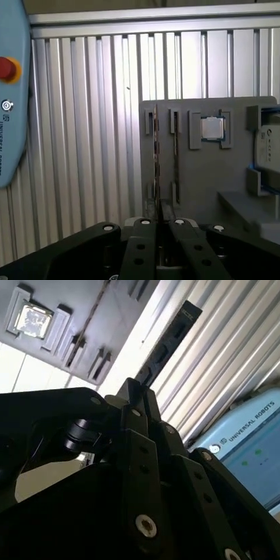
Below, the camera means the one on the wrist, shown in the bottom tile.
* **the ram @ x=165, y=343 width across:** 0.010 m.
* **the ram @ x=165, y=343 size along longest axis:** 0.049 m.
* **nearer item, the bright ribbed metal table @ x=237, y=330 vs the ram @ x=165, y=343:** The ram.
